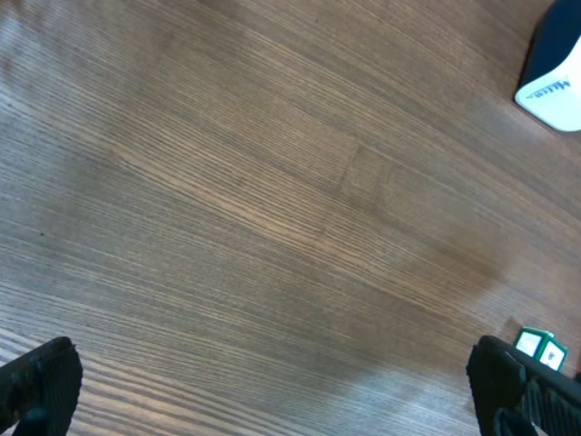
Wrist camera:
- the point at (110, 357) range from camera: 10.0 inches
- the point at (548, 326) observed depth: 15.7 inches
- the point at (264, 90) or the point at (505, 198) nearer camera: the point at (264, 90)
